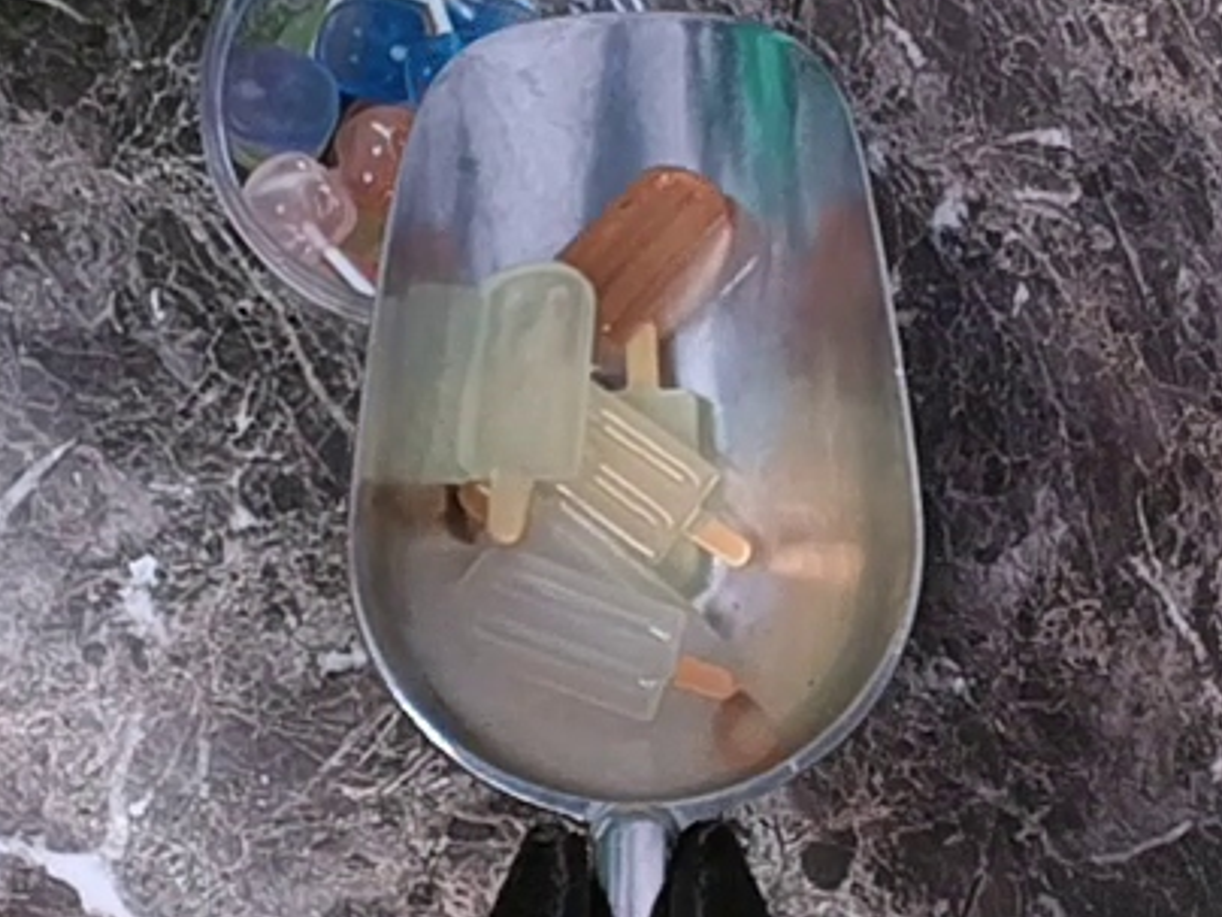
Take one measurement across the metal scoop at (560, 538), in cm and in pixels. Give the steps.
True size ≈ 5.5 cm
Endpoints: (352, 538), (921, 538)
Size in the image = 921 - 352 = 569 px
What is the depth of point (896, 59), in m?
0.261
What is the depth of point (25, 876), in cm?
18.7
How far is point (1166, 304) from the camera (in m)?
0.278
